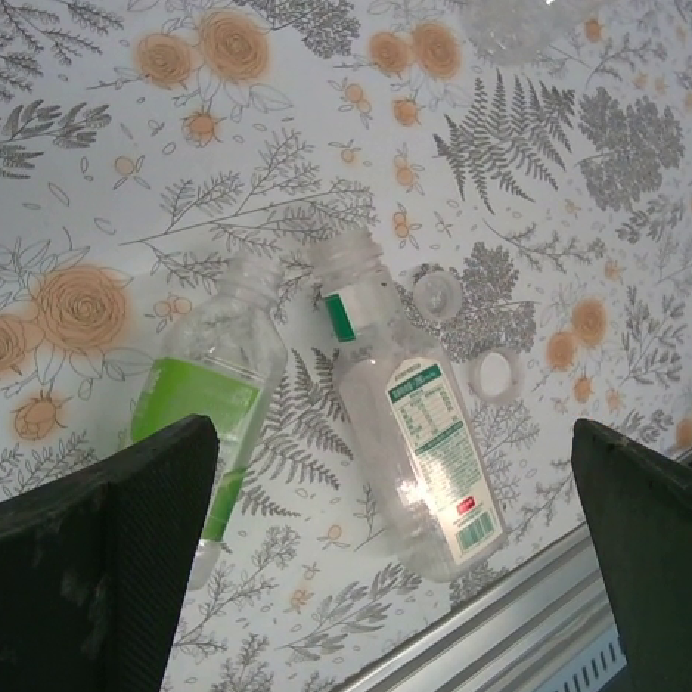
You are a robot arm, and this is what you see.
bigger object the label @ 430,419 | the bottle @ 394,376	The bottle.
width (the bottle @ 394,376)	64 mm.
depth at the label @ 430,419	318 mm.
